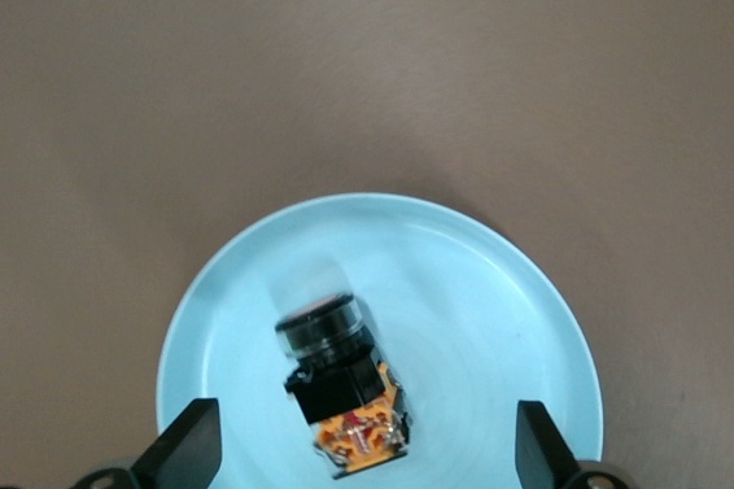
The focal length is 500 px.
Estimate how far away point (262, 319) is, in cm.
22.3
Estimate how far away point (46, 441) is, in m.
0.247
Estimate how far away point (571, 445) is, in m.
0.200
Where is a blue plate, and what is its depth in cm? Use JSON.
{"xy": [475, 330], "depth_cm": 21.0}
